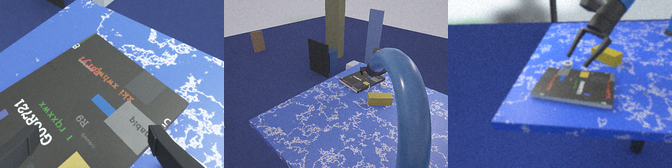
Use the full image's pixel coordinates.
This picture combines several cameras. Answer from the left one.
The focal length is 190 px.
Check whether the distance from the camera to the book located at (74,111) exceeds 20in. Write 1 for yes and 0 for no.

0

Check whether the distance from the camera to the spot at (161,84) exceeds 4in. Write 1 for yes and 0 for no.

1

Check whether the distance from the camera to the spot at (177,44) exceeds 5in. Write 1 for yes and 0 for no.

1

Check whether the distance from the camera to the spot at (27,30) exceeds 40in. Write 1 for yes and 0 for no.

1

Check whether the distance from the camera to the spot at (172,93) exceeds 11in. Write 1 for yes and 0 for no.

0

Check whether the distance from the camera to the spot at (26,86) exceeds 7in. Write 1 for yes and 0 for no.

1

